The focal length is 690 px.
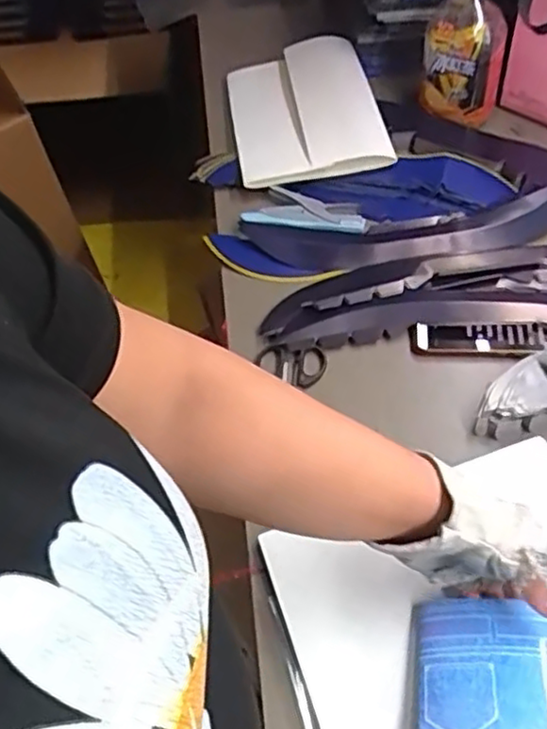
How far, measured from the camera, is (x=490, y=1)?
867 millimetres

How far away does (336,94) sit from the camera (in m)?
1.00

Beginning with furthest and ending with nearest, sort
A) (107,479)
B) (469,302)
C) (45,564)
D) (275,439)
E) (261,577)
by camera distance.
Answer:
(469,302), (261,577), (275,439), (107,479), (45,564)

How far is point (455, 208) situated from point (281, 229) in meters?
0.22

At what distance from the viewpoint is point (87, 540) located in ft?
0.67

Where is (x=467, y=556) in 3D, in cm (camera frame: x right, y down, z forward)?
(13.5, 13.4, 46.0)

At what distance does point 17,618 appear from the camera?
0.605 feet

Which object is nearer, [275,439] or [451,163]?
[275,439]

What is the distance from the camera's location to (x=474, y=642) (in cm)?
50.4

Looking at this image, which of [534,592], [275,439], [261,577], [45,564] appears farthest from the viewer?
[261,577]

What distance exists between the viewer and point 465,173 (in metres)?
0.88

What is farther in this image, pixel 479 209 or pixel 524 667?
pixel 479 209

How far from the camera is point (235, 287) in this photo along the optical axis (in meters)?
0.84

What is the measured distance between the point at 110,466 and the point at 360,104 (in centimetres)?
85.2

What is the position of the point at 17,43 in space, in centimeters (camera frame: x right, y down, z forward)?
(-69.8, -88.6, 202.4)

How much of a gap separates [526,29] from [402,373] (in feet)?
1.60

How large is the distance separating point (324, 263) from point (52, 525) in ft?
2.09

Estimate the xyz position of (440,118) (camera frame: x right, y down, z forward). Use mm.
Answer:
(237, -345, 955)

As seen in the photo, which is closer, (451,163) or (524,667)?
(524,667)

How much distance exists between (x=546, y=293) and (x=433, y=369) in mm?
160

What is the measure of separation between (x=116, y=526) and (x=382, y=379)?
1.792ft

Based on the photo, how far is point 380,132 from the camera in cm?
91.1

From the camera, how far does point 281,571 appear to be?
59.4 cm
